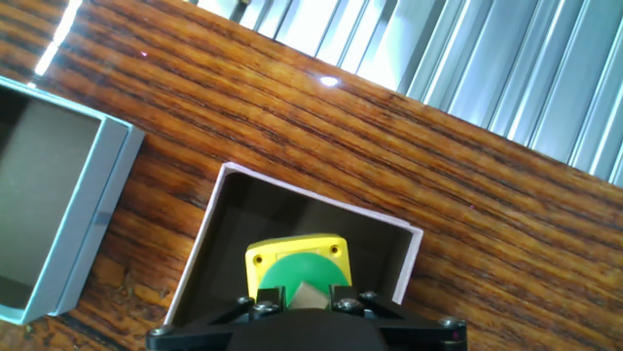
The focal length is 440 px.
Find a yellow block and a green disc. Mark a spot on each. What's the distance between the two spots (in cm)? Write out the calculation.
Yellow block: pixel (267, 252), depth ≈ 28.9 cm
Green disc: pixel (302, 267), depth ≈ 27.1 cm
Offset in the image plane ≈ 2.4 cm
Depth offset = 28.9 - 27.1 = 1.8 cm
Distance = √(offset in the image plane² + depth offset²) = √(2.4² + 1.8²) = 3.0 cm
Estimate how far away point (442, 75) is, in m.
0.39
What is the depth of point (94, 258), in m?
0.35
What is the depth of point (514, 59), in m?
0.39
